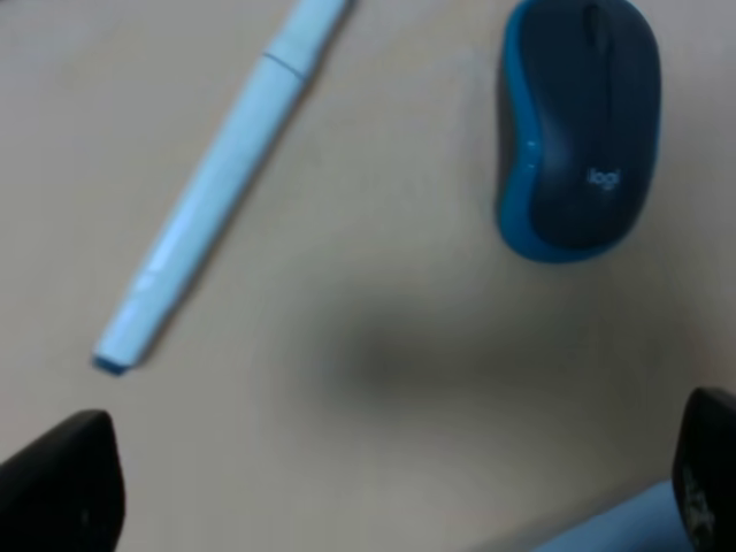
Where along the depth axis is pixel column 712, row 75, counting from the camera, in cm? 28
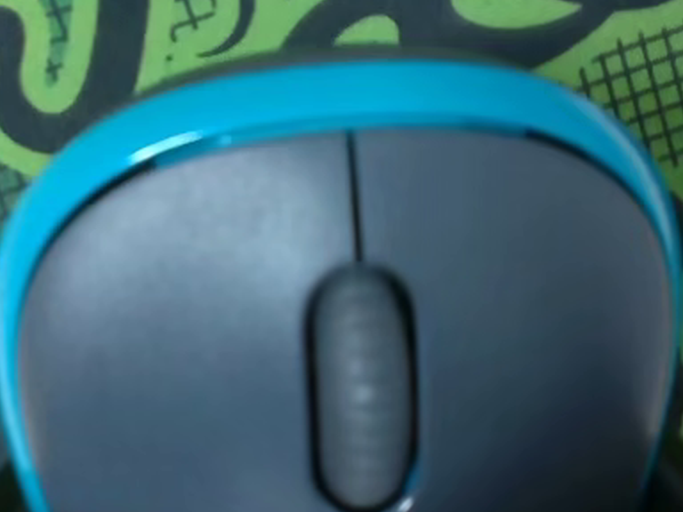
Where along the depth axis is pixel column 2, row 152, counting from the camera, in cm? 16
